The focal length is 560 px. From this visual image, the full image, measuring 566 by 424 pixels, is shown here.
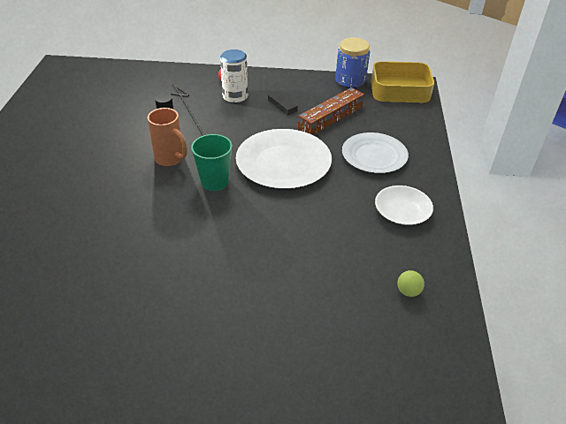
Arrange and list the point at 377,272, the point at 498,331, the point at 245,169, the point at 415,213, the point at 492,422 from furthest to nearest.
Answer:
1. the point at 498,331
2. the point at 245,169
3. the point at 415,213
4. the point at 377,272
5. the point at 492,422

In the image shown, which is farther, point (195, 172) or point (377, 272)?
point (195, 172)

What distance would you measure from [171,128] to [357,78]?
21.90 inches

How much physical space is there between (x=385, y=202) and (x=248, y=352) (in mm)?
452

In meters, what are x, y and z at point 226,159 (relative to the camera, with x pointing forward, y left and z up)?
(1.163, 0.116, 0.109)

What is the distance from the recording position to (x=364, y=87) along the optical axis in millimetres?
1533

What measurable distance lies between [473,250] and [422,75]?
40.72 inches

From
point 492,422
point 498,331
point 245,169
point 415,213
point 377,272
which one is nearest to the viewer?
point 492,422

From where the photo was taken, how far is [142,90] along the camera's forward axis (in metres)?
1.503

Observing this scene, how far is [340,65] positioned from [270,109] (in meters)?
0.229

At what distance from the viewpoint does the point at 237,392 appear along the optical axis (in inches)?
34.47

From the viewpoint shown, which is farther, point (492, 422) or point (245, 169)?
point (245, 169)

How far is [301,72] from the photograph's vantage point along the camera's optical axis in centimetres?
158.2

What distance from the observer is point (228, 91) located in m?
1.440

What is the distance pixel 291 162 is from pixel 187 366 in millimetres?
549

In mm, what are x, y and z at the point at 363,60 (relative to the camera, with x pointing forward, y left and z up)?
(1474, -210, 395)

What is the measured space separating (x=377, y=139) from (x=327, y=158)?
0.490 ft

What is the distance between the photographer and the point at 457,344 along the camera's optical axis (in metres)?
0.949

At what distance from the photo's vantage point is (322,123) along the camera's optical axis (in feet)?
4.498

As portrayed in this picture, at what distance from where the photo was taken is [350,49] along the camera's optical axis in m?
1.456

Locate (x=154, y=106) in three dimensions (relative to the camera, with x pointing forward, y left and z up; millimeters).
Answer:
(1448, 332, 273)

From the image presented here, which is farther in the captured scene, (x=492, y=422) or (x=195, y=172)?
(x=195, y=172)

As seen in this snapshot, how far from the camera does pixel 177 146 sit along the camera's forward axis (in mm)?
1252
